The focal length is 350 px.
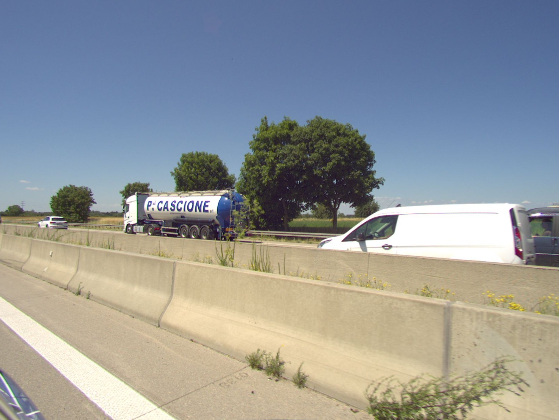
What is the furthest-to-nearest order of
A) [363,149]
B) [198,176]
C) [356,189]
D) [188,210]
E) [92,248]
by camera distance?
[198,176]
[363,149]
[356,189]
[188,210]
[92,248]

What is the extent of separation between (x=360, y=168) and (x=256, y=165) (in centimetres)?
973

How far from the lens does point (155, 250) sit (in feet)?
30.5

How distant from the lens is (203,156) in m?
42.9

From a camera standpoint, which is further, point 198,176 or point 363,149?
point 198,176

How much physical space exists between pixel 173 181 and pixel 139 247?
33.2m

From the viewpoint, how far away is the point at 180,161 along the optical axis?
4169 cm

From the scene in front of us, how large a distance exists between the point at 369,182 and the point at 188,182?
21.5 m

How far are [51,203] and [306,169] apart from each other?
74.4m

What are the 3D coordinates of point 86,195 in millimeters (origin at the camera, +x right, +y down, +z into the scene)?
(-40131, -2865, 72591)

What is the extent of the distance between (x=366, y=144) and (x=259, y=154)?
31.4 feet

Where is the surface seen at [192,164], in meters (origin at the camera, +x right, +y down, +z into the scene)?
(-10.13, -5.13, 40.62)

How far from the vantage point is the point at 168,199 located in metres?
28.7

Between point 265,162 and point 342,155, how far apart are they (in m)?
7.39

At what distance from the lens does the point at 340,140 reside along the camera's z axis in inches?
1148

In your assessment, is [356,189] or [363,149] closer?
[356,189]

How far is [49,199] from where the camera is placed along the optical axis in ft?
261

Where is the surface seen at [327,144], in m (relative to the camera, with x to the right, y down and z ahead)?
(4.05, -5.29, 29.07)

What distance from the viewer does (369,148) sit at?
99.1ft

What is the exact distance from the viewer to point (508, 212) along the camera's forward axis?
6504 mm

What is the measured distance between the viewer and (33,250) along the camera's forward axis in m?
9.13

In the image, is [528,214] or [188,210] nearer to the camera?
[528,214]

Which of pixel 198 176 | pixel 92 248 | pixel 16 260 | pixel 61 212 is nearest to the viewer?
pixel 16 260
